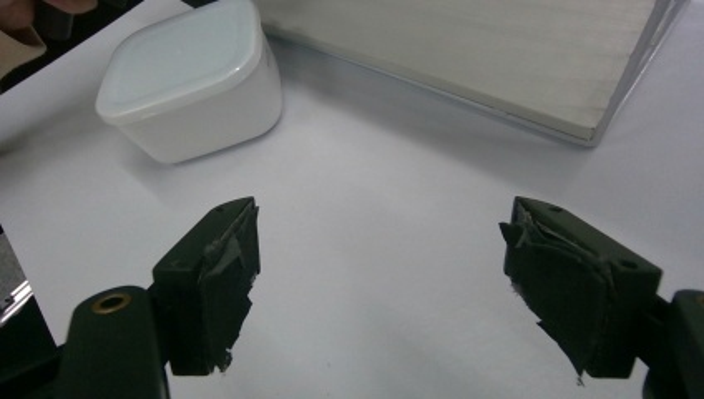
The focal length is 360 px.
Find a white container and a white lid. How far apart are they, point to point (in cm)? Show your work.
White container: at (190, 95), depth ≈ 23.6 cm
White lid: at (186, 59), depth ≈ 25.7 cm
Gap in the image plane ≈ 3.4 cm
Depth gap = 25.7 - 23.6 = 2.1 cm
Distance = sqrt(gap in the image plane^2 + depth gap^2) = sqrt(3.4^2 + 2.1^2) = 4.0 cm
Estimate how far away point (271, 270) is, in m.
0.223
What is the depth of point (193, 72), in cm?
24.5
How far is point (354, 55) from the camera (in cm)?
29.8
